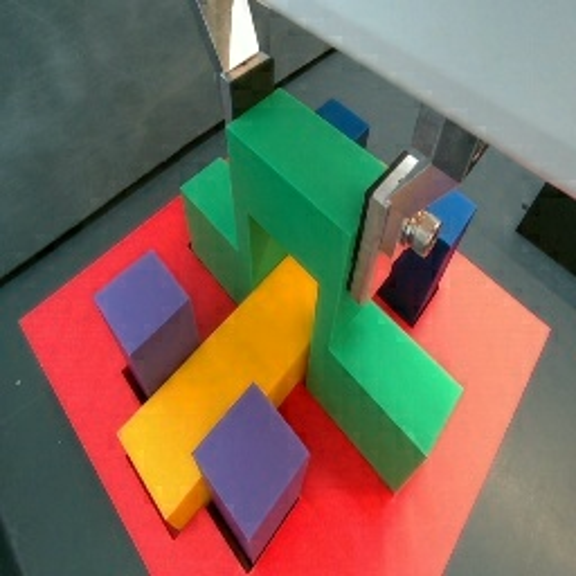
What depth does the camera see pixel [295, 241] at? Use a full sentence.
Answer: Relative to the camera, pixel [295, 241] sits at a depth of 14.2 cm.
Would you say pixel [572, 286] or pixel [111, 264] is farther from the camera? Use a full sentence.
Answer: Comparing pixel [572, 286] with pixel [111, 264], the object at greater depth is pixel [572, 286].
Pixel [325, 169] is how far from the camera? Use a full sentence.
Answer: The range from the camera to pixel [325, 169] is 13.2 cm.
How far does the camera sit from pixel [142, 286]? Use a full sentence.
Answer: The camera is separated from pixel [142, 286] by 15.4 cm.
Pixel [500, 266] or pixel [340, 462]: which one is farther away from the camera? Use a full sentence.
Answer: Of pixel [500, 266] and pixel [340, 462], the one farther from the camera is pixel [500, 266].
